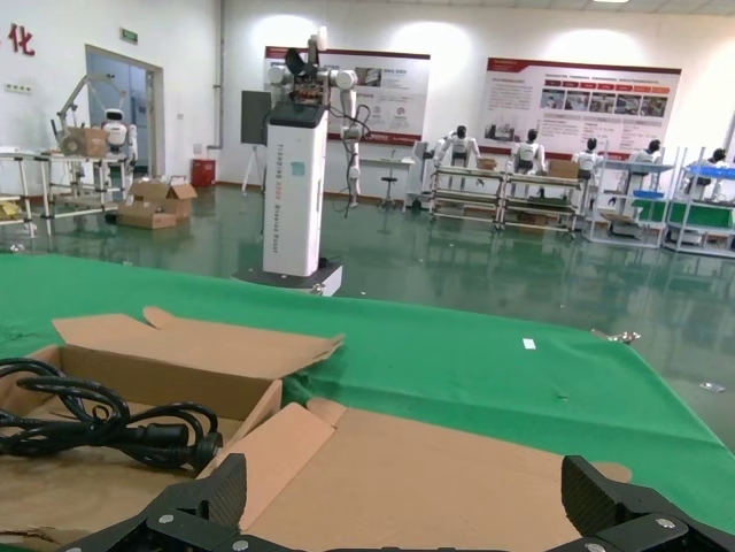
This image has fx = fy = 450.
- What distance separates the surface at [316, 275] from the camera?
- roughly 2.75 meters
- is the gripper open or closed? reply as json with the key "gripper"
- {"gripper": "open"}
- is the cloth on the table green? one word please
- yes
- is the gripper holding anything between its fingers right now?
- no, nothing held
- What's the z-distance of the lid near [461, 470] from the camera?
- roughly 0.40 meters
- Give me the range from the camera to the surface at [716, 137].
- roughly 5.77 meters
